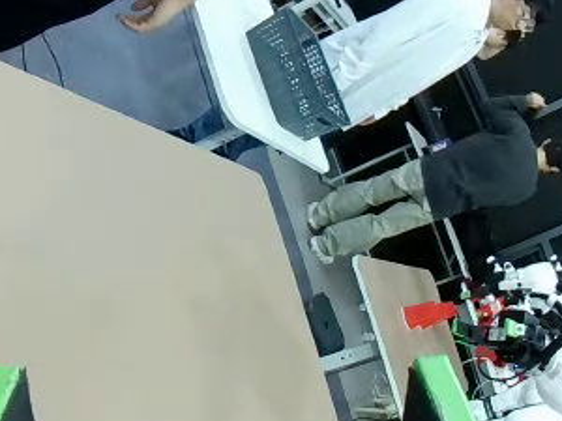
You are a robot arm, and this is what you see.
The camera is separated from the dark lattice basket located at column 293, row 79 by 168 centimetres.
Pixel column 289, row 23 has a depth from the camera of 168 centimetres.
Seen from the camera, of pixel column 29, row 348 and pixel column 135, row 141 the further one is pixel column 135, row 141.
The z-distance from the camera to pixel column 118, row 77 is 273 centimetres.
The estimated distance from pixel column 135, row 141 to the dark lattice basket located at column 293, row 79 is 81 centimetres.
